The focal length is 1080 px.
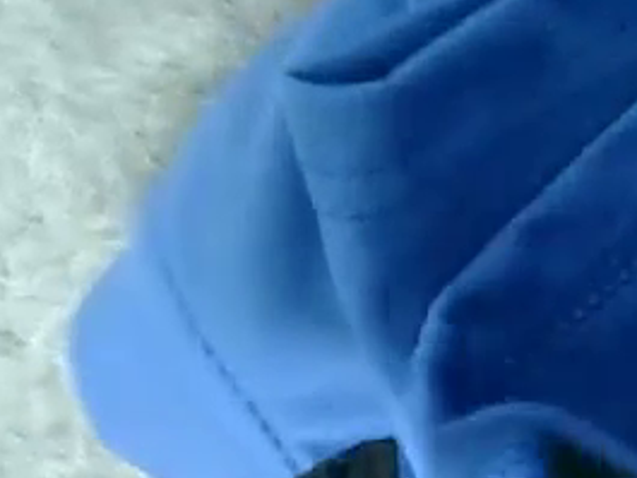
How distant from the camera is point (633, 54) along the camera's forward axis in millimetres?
126

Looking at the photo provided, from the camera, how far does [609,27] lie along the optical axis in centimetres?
12.4

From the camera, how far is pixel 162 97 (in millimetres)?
182

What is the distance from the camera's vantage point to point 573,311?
0.426 ft

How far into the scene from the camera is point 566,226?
0.127 meters

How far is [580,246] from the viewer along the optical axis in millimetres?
128

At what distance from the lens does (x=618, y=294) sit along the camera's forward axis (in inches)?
5.08

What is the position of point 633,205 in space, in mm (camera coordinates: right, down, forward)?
(38, -4, 127)

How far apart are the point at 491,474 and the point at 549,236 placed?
30mm

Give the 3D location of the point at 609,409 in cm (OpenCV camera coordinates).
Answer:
(3.6, 2.1, 13.1)

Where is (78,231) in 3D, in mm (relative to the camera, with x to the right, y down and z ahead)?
(-41, -1, 192)

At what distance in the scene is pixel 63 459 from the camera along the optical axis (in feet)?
0.664

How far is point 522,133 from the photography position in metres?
0.126
